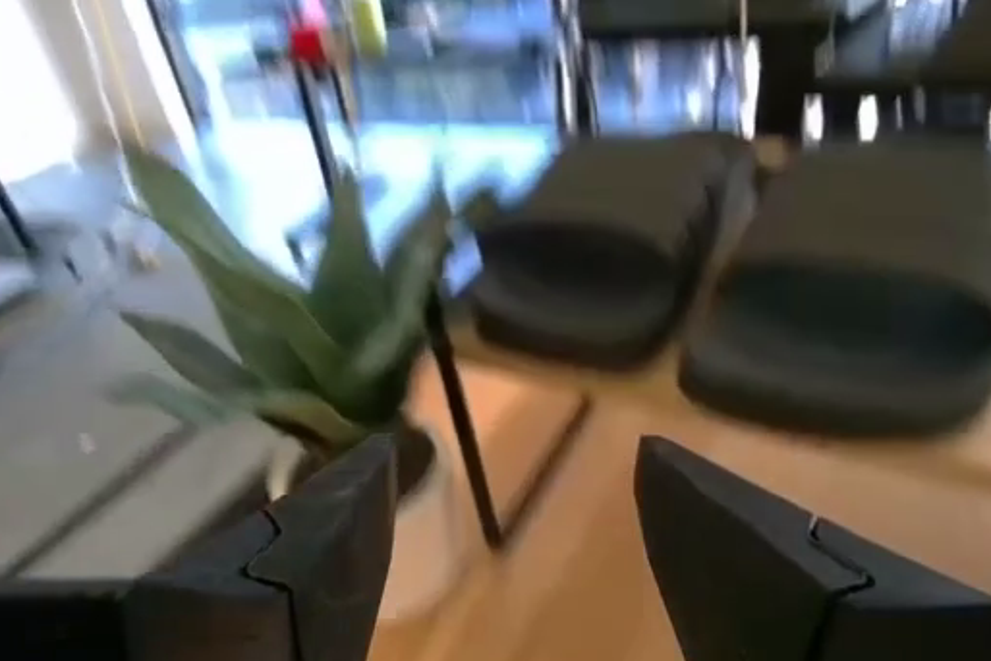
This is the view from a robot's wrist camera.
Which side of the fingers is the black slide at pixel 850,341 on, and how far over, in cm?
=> My estimate is 11.8 centimeters right.
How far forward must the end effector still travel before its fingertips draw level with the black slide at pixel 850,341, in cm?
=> Estimated 9.9 centimeters.
